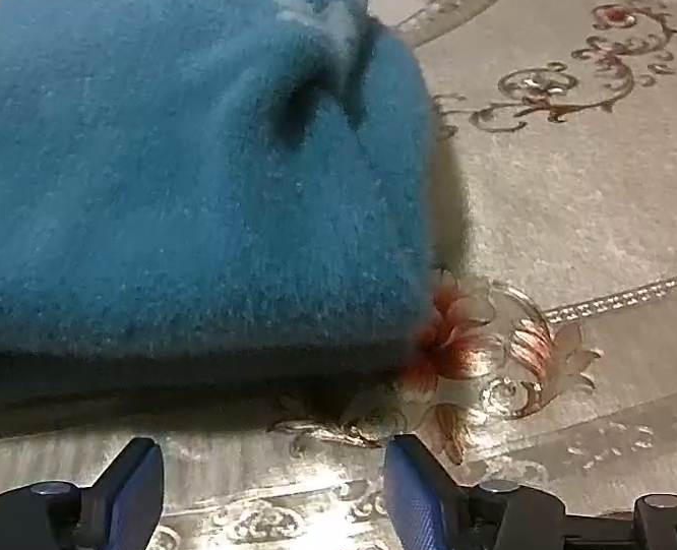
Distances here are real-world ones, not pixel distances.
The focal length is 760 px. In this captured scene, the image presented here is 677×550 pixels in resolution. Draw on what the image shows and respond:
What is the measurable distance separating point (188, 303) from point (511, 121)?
7.14 inches

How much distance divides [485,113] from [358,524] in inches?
7.87

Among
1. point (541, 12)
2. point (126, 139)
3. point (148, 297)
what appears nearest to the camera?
point (148, 297)

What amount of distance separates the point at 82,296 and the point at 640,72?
0.28 metres

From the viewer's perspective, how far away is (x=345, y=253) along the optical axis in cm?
21.3

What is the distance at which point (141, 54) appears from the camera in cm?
28.6

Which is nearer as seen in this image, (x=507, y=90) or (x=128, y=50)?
(x=128, y=50)

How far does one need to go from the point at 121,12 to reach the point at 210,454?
19.6 centimetres

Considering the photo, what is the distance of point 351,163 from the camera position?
23.6 cm

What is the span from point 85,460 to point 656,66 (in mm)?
320

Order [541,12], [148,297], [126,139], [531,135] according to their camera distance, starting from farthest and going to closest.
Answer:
[541,12] → [531,135] → [126,139] → [148,297]

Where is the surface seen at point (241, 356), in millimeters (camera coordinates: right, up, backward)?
(-30, -25, -231)

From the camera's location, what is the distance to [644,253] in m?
0.27

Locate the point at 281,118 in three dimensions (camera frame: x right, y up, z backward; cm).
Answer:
(-1.8, 5.0, -24.1)

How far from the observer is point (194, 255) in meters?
0.22

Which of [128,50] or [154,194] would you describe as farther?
[128,50]

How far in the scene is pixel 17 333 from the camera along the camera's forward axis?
0.22m

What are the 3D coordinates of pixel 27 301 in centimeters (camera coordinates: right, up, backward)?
(-9.5, -0.8, -21.9)

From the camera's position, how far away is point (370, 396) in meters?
0.24

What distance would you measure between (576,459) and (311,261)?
0.10m

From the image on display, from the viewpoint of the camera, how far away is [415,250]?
219 millimetres

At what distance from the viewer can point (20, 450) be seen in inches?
9.47

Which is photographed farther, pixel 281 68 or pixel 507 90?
pixel 507 90
